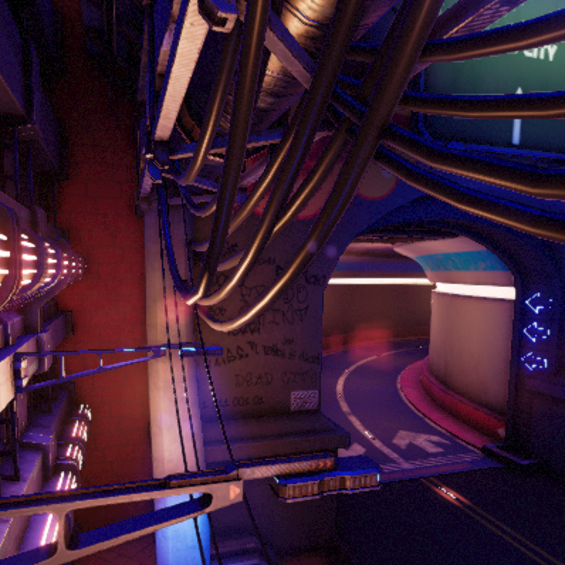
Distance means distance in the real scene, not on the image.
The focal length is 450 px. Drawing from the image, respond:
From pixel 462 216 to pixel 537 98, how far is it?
17.8 metres

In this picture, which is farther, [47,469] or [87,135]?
[87,135]

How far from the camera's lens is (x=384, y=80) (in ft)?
10.1

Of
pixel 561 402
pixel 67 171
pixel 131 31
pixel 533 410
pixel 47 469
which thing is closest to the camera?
pixel 47 469

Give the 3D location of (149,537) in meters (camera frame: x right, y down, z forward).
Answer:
(-4.50, 8.65, 14.41)

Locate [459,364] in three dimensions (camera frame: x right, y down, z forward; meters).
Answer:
(11.35, 5.42, 29.57)

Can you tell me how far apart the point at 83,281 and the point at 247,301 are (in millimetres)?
5195

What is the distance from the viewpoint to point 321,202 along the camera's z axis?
47.0 ft

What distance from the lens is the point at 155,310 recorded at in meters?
11.1

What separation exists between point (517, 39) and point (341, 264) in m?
53.1

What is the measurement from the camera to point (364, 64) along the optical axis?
5.10 metres

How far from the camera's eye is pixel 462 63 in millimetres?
15119

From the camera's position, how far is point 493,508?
17.5 m

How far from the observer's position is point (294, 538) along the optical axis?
13.8 meters

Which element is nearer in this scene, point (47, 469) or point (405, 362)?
point (47, 469)

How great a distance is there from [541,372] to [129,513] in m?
19.5

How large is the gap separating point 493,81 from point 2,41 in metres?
14.2

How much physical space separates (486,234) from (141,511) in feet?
62.1

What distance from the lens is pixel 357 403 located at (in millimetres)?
31614

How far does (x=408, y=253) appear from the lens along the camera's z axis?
3497cm

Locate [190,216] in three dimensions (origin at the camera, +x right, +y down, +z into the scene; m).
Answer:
(-2.32, -1.60, 11.51)

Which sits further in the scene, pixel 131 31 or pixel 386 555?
pixel 386 555

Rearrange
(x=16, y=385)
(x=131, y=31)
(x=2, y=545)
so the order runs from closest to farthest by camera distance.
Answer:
1. (x=2, y=545)
2. (x=16, y=385)
3. (x=131, y=31)
